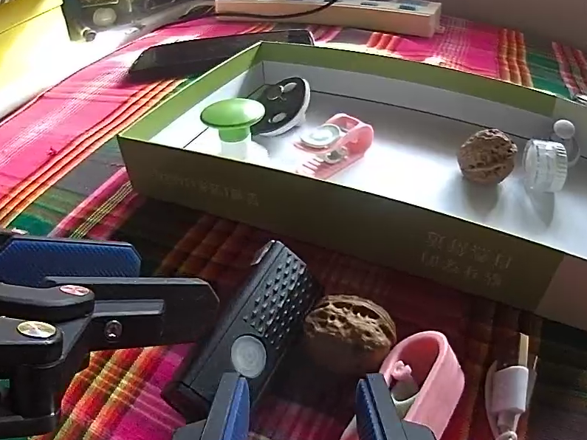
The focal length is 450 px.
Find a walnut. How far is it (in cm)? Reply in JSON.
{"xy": [348, 332], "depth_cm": 13.7}
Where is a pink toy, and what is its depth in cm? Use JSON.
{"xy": [413, 365], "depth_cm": 13.6}
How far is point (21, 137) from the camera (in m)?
0.298
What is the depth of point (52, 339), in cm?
6.6
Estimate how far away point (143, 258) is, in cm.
19.6
